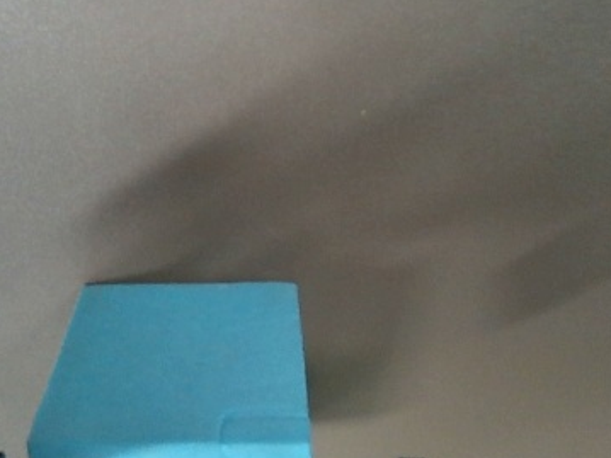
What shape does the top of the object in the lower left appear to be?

It looks like a four-sided shape with straight edges, wider towards the bottom of the photo.

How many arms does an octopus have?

Eight

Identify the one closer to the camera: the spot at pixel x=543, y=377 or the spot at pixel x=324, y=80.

the spot at pixel x=324, y=80

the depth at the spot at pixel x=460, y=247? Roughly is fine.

~183 millimeters

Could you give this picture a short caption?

Blue block among soft shadows

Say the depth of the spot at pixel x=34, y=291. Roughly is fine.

~181 millimeters

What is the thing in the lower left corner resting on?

The blue block is resting on a plain greyish-brown surface.

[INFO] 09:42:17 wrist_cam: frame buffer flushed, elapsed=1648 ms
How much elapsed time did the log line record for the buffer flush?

1648 ms

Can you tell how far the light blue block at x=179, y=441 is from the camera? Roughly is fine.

~135 millimeters

